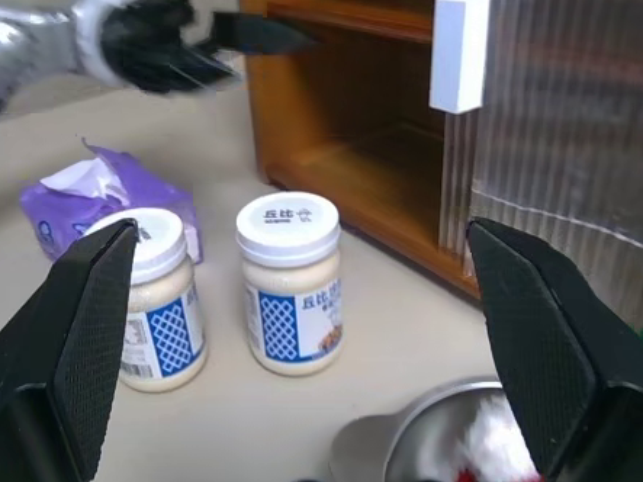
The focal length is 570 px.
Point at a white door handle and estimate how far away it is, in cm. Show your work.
Location: (460, 54)
Opposite edges: (431, 52), (486, 55)
Span in pixels = sqrt((486 - 431)^2 + (55 - 52)^2) = 55 px
Real span: about 2.7 cm
Depth = focal length * real span / span in pixels = 570 * 2.7 / 55 = 28.0 cm
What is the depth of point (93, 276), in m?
0.086
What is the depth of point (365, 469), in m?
0.224
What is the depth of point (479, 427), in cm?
19.8
